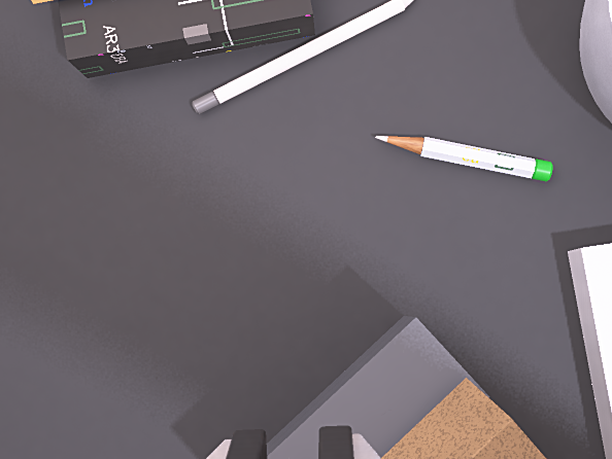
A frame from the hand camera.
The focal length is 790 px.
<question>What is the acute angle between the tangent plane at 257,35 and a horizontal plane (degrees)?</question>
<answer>approximately 90 degrees</answer>
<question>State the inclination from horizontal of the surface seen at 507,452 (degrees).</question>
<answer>approximately 24 degrees</answer>
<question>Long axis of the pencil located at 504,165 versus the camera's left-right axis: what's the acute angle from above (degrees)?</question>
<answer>approximately 12 degrees</answer>
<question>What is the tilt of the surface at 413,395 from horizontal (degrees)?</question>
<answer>approximately 0 degrees</answer>
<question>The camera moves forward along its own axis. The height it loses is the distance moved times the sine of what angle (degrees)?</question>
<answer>approximately 84 degrees</answer>
